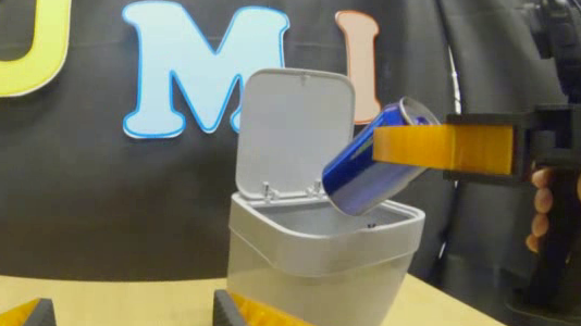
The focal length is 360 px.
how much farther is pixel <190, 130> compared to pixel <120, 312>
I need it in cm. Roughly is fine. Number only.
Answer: 14
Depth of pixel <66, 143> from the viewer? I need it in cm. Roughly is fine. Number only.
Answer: 61
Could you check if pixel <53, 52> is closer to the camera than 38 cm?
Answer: no
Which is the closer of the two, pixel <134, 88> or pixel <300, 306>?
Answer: pixel <300, 306>
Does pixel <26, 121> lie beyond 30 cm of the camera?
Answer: yes
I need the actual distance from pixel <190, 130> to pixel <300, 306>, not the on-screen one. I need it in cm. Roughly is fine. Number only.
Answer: 50
